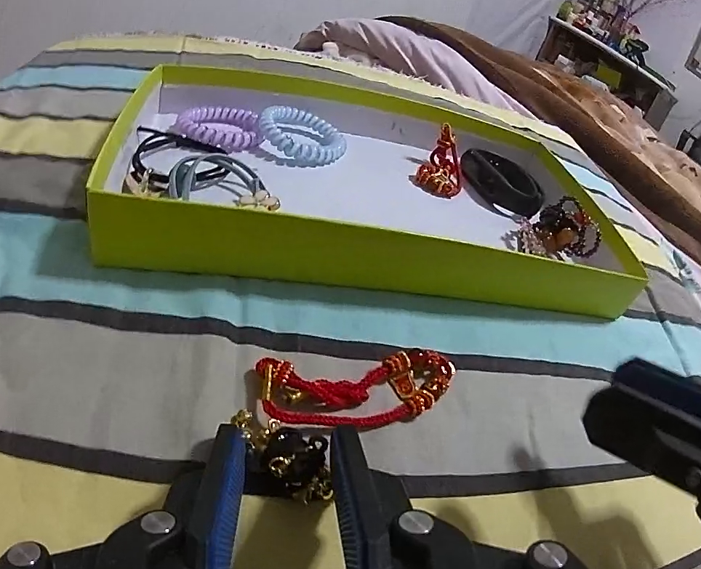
(1) Find the distance between the point at (505, 1) and the camera. I need it in cm.
Solution: 169.7 cm
(2) Estimate the distance from the camera to the point at (27, 238). I need it in cm.
Solution: 14.9 cm
(3) What's the distance to the point at (604, 468) from the camera position? I need it in cm.
Solution: 15.7 cm
(4) Is it the point at (516, 109) or the point at (648, 343) that's farther from the camera?
Solution: The point at (516, 109)
(5) Quick check: how far is the point at (648, 343) from the point at (327, 539)? I need it in cm.
Solution: 23.3 cm
